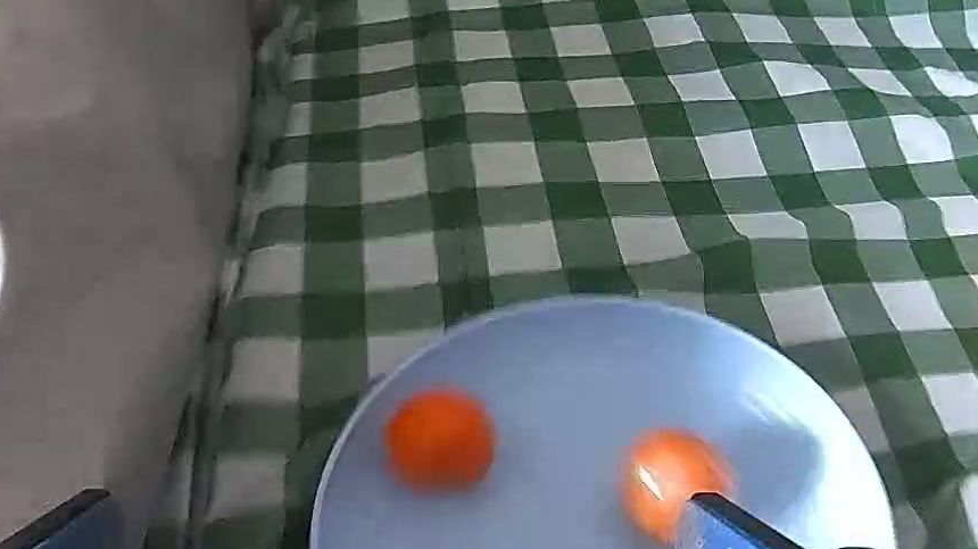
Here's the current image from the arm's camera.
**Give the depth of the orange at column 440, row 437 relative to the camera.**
283 mm

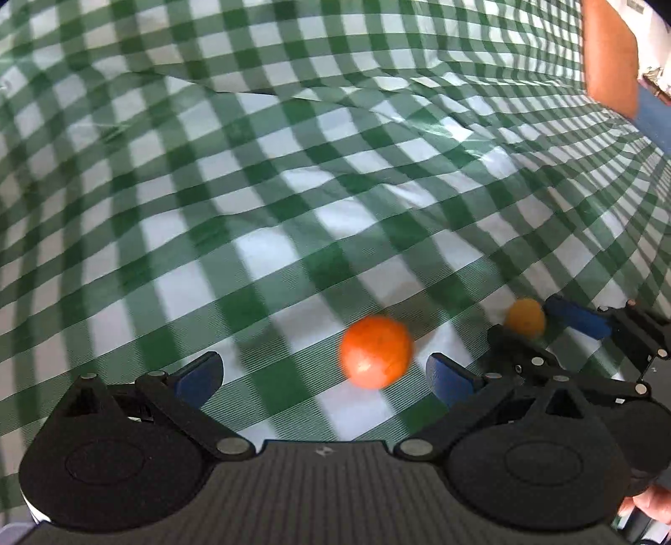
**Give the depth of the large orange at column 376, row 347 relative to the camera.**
144 mm

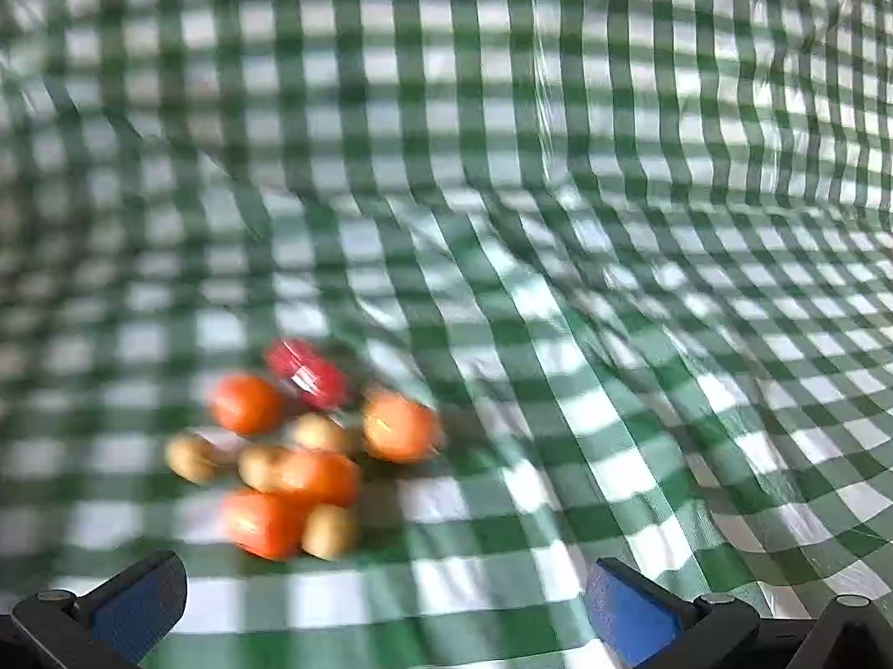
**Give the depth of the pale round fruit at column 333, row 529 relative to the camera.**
287 mm

